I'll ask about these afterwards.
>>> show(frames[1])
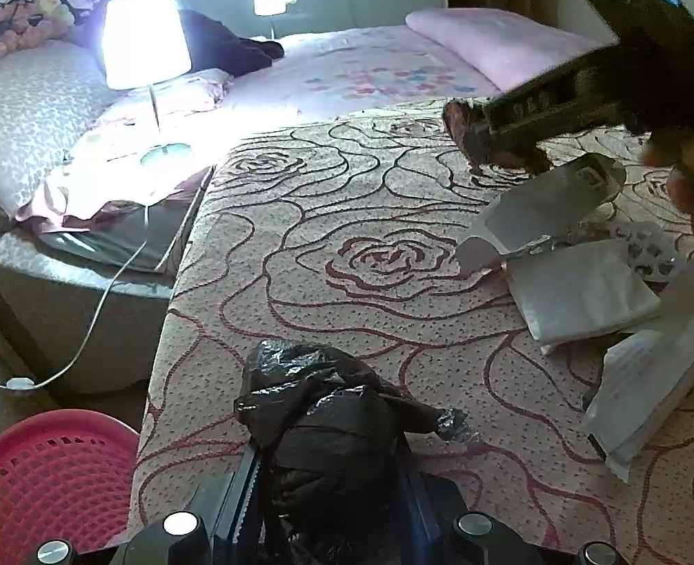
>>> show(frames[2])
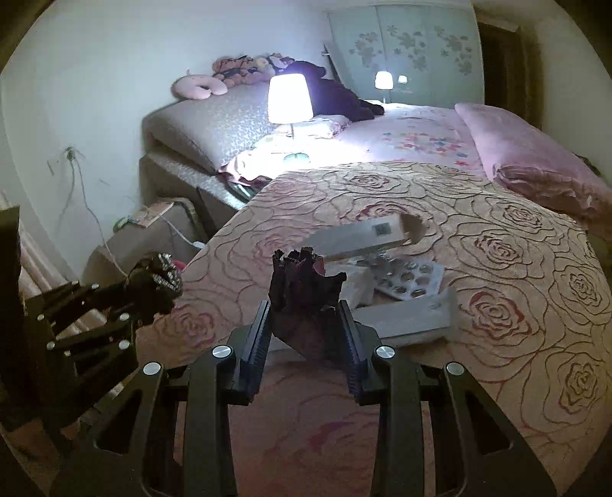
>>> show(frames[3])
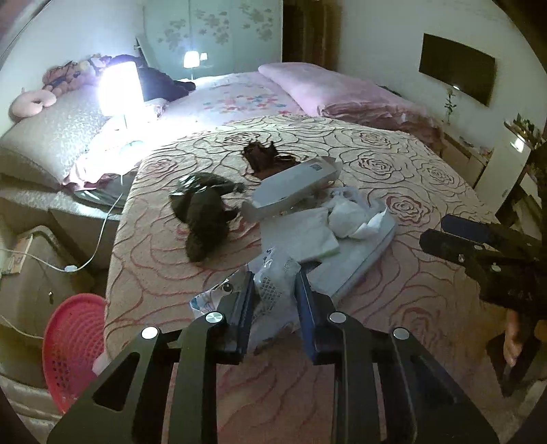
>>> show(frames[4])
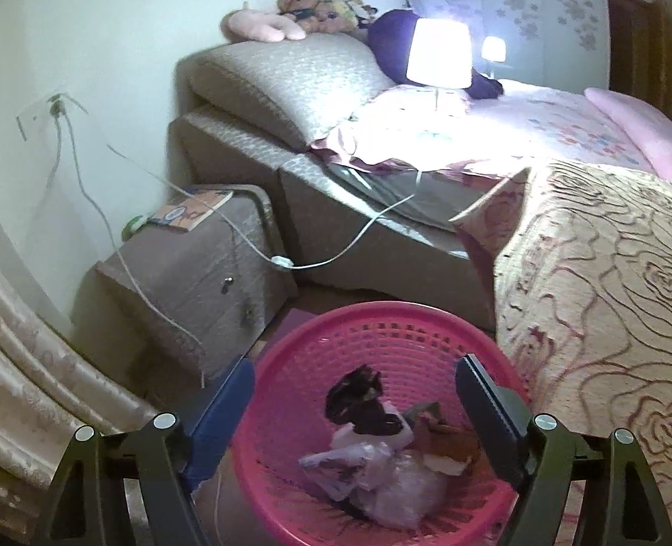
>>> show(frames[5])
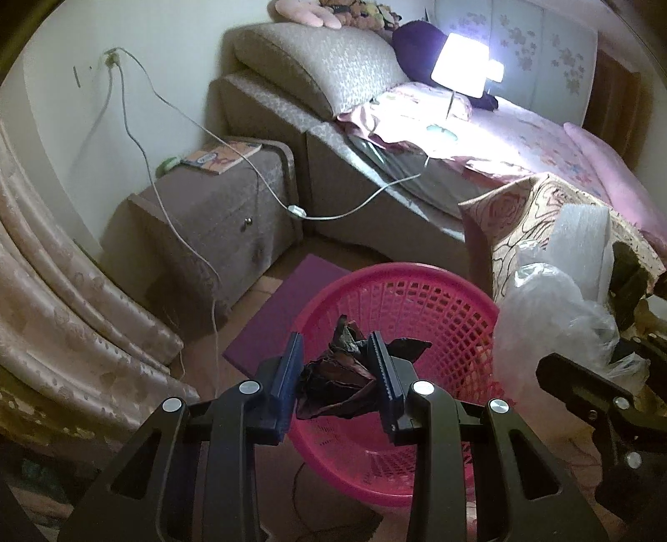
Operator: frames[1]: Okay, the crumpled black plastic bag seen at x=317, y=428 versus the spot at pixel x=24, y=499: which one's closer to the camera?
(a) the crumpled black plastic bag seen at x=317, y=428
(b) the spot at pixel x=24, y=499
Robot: a
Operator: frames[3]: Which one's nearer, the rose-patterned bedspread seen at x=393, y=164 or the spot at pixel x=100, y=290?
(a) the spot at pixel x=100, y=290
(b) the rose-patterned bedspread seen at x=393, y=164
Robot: b
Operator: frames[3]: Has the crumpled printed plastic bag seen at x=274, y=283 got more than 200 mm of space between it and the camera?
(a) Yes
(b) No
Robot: b
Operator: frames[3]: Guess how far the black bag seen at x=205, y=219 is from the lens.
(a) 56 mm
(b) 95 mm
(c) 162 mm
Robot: c
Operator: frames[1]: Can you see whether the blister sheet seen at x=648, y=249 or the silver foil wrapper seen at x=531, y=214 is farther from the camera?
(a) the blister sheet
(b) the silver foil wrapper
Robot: a
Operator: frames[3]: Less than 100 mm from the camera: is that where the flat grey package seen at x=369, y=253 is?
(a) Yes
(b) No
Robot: b
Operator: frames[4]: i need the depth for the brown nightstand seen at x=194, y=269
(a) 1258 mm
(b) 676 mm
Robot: b
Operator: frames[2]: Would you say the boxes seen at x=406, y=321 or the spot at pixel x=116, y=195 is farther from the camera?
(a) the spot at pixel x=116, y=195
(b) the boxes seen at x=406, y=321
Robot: a
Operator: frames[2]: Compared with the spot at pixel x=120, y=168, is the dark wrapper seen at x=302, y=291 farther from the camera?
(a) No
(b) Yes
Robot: a
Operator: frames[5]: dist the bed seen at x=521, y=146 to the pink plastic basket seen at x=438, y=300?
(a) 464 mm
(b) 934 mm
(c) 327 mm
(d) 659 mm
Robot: b
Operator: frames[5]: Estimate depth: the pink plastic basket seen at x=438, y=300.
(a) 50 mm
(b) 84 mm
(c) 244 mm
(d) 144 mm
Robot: c
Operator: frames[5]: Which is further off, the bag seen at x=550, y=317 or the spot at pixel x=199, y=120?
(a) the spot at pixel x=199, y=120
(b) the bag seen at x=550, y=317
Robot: a
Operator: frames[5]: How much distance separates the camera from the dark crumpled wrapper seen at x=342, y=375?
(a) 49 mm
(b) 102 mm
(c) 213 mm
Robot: b
